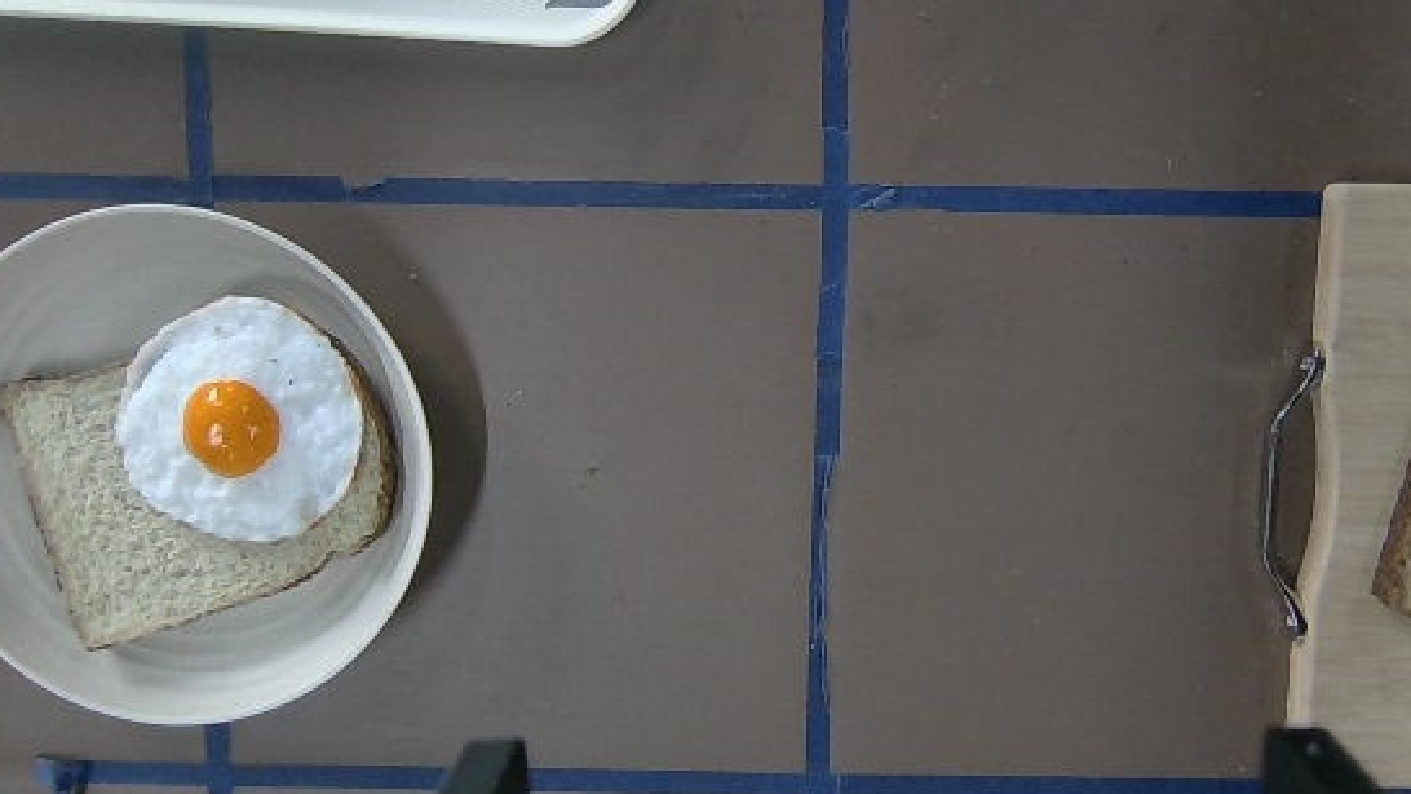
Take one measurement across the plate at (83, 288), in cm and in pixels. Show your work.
Physical span ≈ 19.5 cm
Edges: (198, 210), (198, 722)
Span in the image = 722 − 210 = 512 px
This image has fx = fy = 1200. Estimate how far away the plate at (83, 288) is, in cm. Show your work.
Distance from the camera = focal length × physical span ÷ span in the image = 1200 × 19.5 ÷ 512 = 45.7 cm
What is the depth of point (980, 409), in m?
0.47
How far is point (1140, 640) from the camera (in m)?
0.48
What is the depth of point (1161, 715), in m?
0.49
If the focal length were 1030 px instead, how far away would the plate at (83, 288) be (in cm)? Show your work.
Distance from the camera = focal length × physical span ÷ span in the image = 1030 × 19.5 ÷ 512 = 39.2 cm
